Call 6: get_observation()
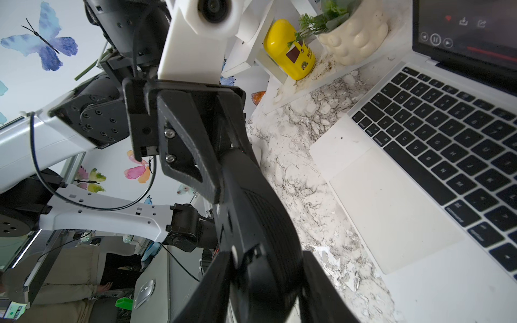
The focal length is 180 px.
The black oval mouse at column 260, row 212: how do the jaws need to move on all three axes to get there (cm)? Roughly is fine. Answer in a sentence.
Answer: From the current fingertip position, the black oval mouse at column 260, row 212 is reached by moving 0 centimetres left, 3 centimetres up and 0 centimetres back.
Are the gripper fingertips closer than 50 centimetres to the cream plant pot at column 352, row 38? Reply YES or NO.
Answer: YES
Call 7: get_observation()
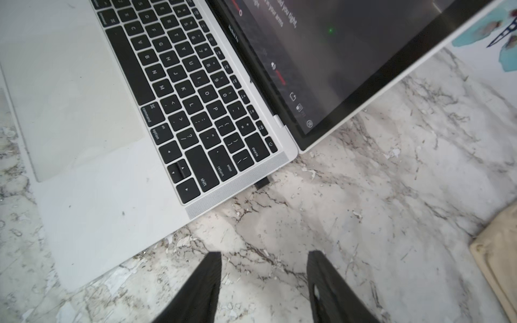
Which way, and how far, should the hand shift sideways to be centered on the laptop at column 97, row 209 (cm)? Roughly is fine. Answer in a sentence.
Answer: The left/right displacement of the laptop at column 97, row 209 relative to the tool tip is 13 centimetres left.
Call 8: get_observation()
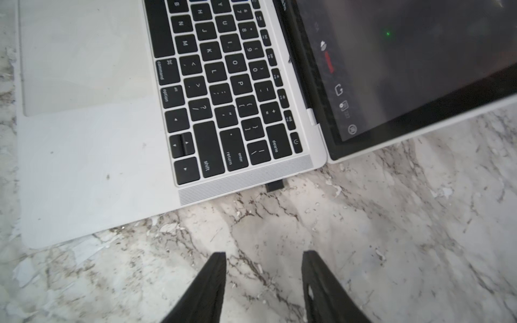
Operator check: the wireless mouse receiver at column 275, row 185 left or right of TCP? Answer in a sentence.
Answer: Aligning the TCP with the wireless mouse receiver at column 275, row 185 requires a shift to the right.
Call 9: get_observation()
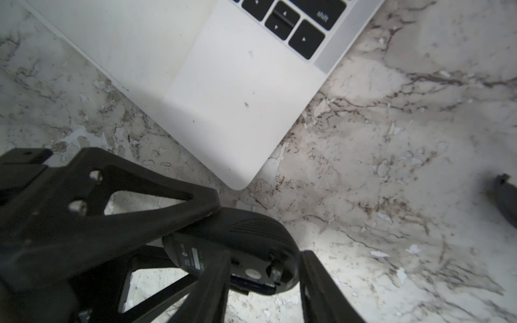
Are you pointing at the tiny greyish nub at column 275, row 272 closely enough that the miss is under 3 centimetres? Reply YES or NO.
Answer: YES
